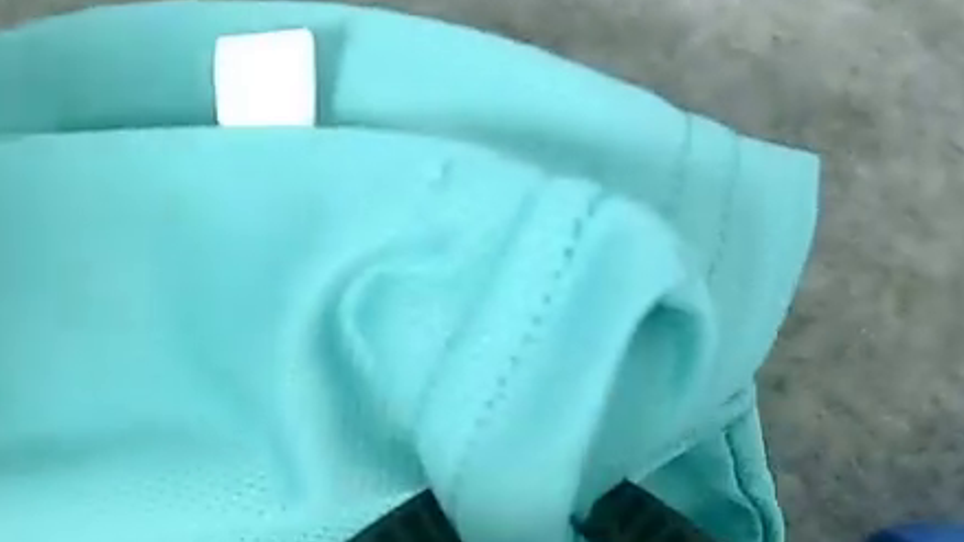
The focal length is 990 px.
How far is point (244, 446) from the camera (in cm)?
12.6
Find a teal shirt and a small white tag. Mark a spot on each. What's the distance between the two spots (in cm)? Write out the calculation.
Teal shirt: pixel (185, 343), depth ≈ 12.4 cm
Small white tag: pixel (264, 73), depth ≈ 12.5 cm
Offset across the image ≈ 3.5 cm
Depth offset = 12.5 - 12.4 = 0.1 cm
Distance = √(offset across the image² + depth offset²) = √(3.5² + 0.1²) = 3.5 cm
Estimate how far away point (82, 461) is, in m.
0.12
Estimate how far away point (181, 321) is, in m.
0.12
